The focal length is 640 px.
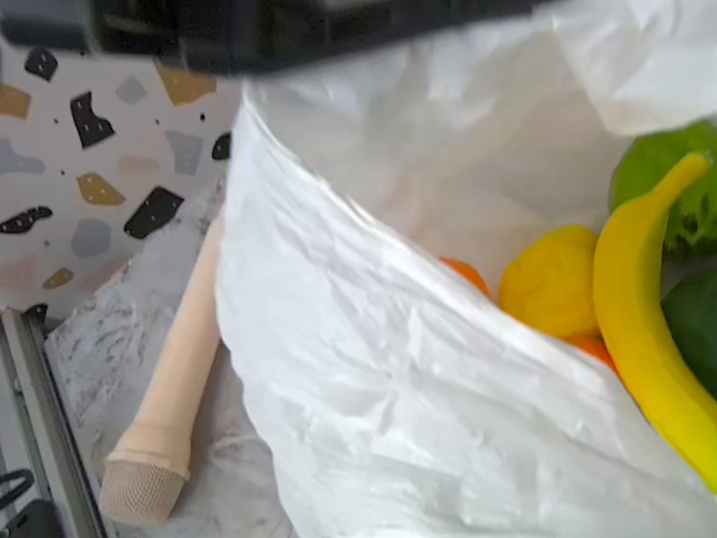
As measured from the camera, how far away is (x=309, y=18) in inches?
5.65

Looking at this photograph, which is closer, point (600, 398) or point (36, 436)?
point (600, 398)

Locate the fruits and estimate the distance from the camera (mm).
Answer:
[645,306], 275 mm

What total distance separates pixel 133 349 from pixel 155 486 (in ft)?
0.503

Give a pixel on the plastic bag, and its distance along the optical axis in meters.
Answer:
(408,394), 0.137 meters

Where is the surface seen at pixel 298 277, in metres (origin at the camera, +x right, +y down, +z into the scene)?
(-0.011, 0.002, 0.149)

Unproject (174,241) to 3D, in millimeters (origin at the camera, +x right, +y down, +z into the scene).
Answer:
(-150, -20, 618)

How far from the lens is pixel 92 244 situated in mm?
686

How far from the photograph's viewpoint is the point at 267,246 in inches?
6.11

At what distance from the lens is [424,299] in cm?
13.4

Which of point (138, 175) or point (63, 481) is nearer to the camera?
point (63, 481)

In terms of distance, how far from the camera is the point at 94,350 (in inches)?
23.47

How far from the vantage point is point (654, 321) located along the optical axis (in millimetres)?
272

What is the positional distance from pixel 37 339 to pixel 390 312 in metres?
0.603

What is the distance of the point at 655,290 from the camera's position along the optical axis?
0.918ft

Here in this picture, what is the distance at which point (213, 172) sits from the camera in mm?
699

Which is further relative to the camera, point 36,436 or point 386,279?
point 36,436

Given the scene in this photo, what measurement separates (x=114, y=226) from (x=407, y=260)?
1.967 ft

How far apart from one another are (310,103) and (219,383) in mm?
365
